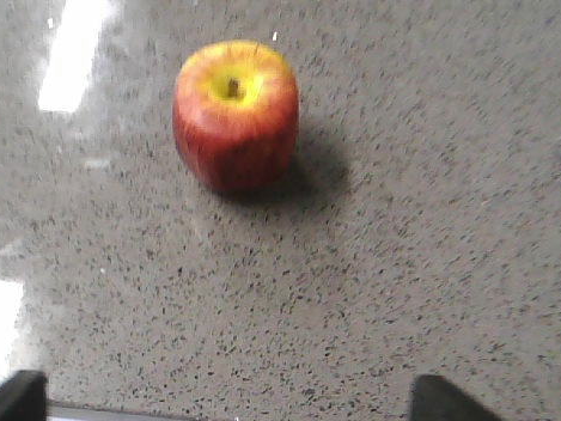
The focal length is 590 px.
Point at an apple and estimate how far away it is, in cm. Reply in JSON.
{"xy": [236, 95], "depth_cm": 29.2}
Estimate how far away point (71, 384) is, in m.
0.292
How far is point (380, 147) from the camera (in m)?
0.346
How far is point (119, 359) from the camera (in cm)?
29.6
